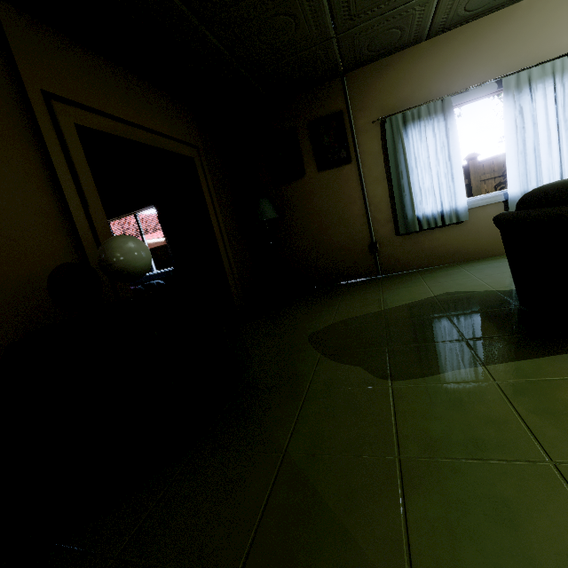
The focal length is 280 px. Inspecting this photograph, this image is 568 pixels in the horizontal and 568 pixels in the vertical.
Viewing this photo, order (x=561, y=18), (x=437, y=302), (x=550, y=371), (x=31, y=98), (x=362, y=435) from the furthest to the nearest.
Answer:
(x=561, y=18) → (x=437, y=302) → (x=31, y=98) → (x=550, y=371) → (x=362, y=435)

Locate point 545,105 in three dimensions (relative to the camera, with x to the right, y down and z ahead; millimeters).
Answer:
(2993, -2048, 3252)

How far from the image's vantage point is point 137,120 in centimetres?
268

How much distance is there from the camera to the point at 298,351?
237cm

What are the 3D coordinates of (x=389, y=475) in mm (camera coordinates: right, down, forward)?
(402, 732, 1087)

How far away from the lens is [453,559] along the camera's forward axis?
0.79m

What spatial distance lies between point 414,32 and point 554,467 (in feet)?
13.8

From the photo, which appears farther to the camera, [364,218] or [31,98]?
[364,218]

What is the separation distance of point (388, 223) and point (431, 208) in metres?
0.58

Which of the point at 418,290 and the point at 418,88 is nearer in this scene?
the point at 418,290

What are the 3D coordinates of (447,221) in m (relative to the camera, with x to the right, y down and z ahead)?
(2.20, -0.84, 3.81)

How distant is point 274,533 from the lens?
3.21 ft

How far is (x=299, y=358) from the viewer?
87.9 inches

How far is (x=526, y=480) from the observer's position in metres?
0.95

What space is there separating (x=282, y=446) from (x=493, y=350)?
4.53 ft

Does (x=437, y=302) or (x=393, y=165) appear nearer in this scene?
(x=437, y=302)

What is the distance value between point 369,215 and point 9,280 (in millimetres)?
3872

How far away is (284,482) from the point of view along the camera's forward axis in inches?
46.0

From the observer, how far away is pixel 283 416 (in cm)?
158

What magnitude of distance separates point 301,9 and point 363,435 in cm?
332

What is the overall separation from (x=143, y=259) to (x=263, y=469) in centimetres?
134

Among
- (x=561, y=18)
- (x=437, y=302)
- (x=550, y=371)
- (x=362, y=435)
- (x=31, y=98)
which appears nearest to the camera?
(x=362, y=435)

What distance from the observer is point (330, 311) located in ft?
10.6
